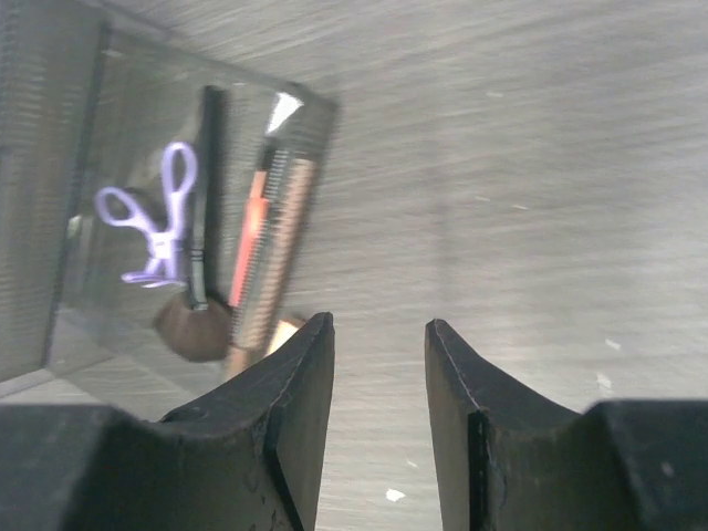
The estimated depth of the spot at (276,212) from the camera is 0.307 meters.
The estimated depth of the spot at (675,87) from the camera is 0.229 meters.
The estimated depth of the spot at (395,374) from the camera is 0.304 meters.
